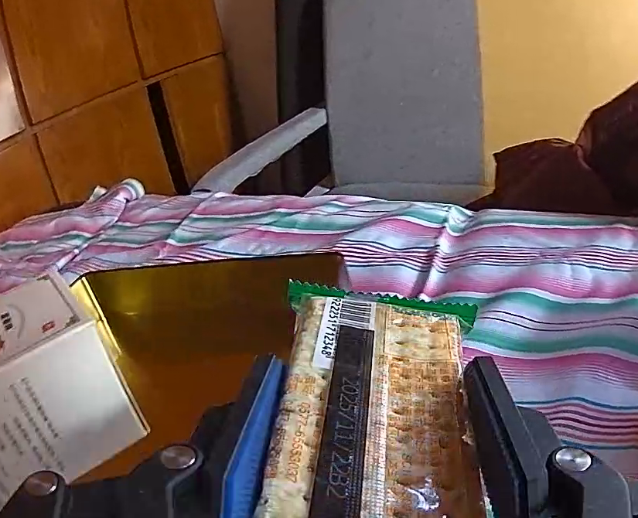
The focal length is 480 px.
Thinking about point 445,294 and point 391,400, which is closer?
point 391,400

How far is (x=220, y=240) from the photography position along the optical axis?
544 mm

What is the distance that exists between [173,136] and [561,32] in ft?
3.368

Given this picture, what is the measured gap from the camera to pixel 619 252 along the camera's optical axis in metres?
0.356

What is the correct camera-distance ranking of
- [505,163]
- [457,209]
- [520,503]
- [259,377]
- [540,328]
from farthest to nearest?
[505,163], [457,209], [540,328], [259,377], [520,503]

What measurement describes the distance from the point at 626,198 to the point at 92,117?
1141 millimetres

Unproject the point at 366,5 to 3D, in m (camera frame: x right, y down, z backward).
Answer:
(0.096, -0.579, -0.977)

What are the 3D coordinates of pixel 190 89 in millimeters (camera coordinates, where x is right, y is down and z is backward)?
(-399, -507, -1345)

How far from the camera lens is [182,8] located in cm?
126.9

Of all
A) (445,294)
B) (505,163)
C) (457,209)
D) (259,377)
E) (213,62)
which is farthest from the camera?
(213,62)

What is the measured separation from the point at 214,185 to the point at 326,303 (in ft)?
2.315

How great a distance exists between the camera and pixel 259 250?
0.493 metres

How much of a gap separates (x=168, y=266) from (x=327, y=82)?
0.813 meters

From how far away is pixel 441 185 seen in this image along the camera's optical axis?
1.009 metres

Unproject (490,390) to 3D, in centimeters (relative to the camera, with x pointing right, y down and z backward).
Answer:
(3.8, 3.0, -9.9)

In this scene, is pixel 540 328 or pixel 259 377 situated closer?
pixel 259 377

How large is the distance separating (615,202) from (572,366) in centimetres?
25.6

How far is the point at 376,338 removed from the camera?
0.128 meters

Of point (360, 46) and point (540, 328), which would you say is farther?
point (360, 46)

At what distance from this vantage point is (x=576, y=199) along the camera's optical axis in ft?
1.502

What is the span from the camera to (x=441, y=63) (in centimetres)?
92.3

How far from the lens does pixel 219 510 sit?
0.232 ft

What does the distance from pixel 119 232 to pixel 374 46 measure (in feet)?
2.277
